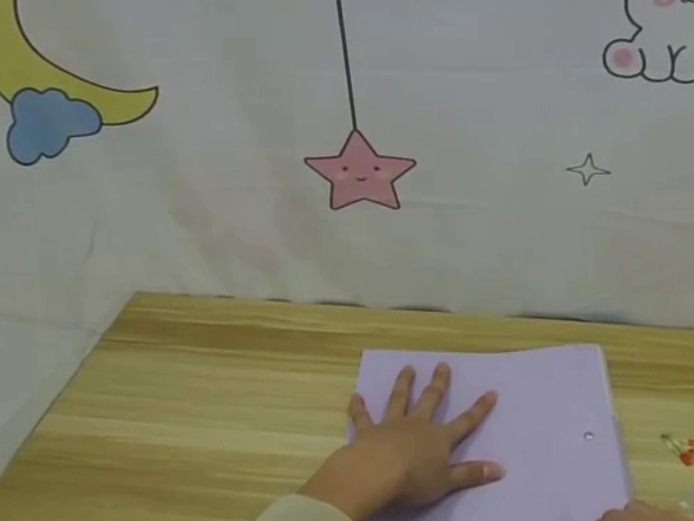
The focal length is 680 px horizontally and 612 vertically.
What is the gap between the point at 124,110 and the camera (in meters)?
0.662

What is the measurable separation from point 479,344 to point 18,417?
17.16 inches

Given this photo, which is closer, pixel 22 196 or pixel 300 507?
pixel 300 507

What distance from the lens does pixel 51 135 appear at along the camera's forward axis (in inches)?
26.38

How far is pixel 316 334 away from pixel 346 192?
188mm

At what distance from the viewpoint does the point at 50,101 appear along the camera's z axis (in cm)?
65.8

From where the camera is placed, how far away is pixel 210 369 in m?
0.732

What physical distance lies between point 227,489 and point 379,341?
0.214 m

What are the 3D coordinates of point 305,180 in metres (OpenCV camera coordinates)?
(-0.038, -0.086, 0.667)

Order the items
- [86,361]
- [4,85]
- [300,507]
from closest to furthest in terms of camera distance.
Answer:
[300,507] < [4,85] < [86,361]

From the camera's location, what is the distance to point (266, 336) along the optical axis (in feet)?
2.505

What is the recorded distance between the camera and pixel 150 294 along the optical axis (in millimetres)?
827

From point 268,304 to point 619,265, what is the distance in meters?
0.394

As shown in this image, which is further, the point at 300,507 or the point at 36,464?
the point at 36,464

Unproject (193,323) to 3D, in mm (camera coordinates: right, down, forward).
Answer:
(-164, 75, 786)

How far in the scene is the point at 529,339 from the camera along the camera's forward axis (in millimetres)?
714

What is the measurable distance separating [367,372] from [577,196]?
28.5 centimetres

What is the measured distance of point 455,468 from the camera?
1.876 feet

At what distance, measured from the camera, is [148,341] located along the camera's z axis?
769mm

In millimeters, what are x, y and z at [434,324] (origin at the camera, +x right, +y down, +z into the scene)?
(98, 79, 756)

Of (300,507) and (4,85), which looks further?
(4,85)

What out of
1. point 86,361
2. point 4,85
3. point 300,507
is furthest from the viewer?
point 86,361

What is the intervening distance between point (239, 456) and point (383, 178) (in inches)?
12.11
